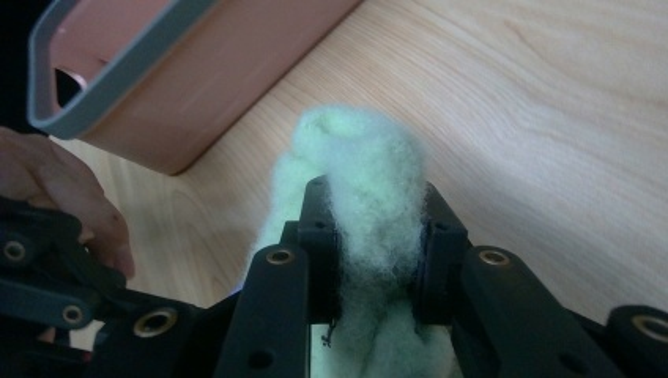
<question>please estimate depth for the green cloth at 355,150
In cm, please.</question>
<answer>Estimated at 8.2 centimetres.</answer>
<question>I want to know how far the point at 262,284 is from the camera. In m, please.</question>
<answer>Roughly 0.062 metres.</answer>
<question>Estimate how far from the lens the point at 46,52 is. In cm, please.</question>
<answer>28.2 centimetres or so.</answer>
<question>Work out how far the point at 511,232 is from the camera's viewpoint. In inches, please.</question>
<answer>The camera is 5.7 inches from the point at 511,232.</answer>
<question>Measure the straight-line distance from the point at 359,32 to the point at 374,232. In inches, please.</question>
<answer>Around 7.9 inches, point to point.</answer>
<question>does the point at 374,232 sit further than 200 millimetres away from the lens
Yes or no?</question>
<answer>No</answer>
